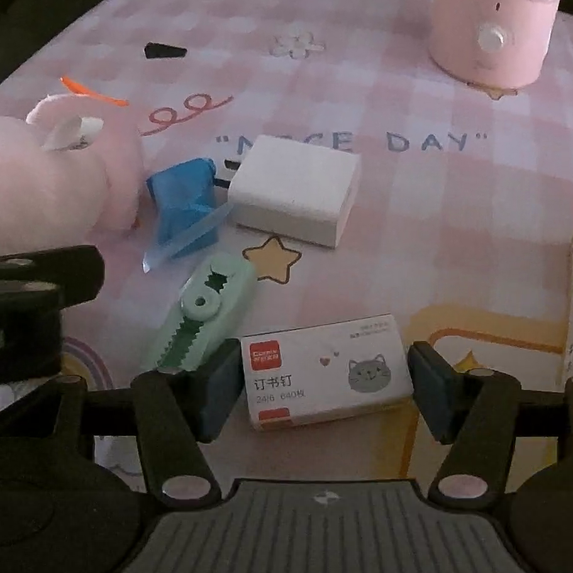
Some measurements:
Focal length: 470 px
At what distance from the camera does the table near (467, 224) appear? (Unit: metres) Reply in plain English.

In camera coordinates, the table near (467, 224) has a depth of 0.221m.

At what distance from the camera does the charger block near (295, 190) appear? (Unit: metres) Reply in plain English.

In camera coordinates, the charger block near (295, 190) has a depth of 0.201m.

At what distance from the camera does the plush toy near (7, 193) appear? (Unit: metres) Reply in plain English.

In camera coordinates, the plush toy near (7, 193) has a depth of 0.120m.

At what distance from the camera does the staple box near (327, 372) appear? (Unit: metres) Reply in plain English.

In camera coordinates, the staple box near (327, 372) has a depth of 0.129m.

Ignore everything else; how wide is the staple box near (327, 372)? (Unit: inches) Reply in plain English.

A grasp on the staple box near (327, 372) requires a jaw opening of about 1.1in.

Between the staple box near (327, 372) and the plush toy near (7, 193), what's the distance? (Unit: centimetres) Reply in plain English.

A string stretched from the staple box near (327, 372) to the plush toy near (7, 193) would measure 11.1cm.

